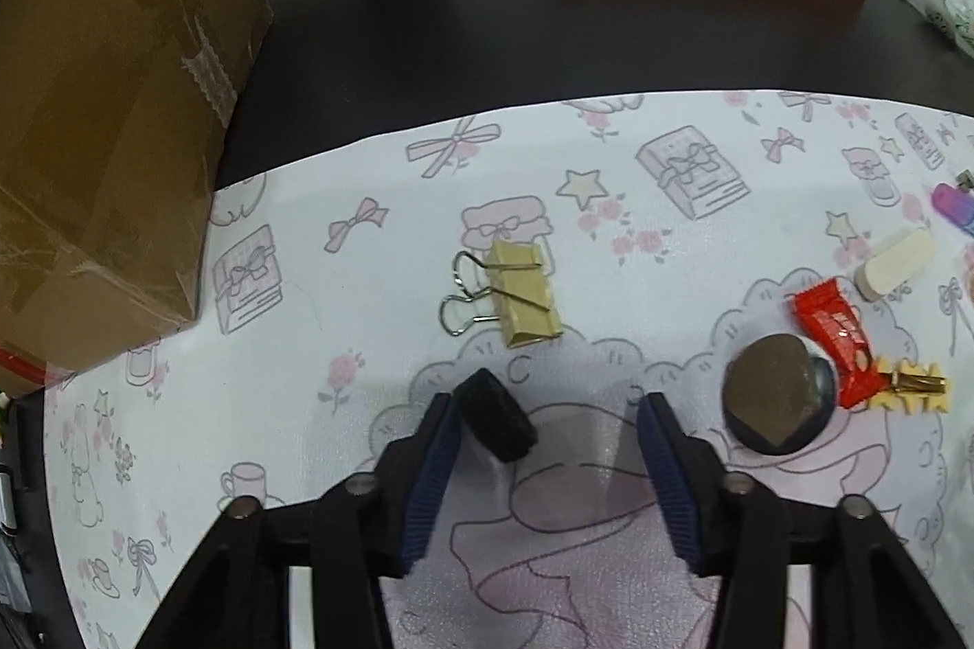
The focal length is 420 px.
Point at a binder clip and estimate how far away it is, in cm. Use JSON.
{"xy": [518, 287], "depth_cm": 13.0}
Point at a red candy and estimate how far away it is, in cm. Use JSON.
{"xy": [823, 312], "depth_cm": 12.7}
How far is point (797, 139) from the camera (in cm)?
17.0
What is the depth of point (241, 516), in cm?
5.8
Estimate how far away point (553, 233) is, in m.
0.149
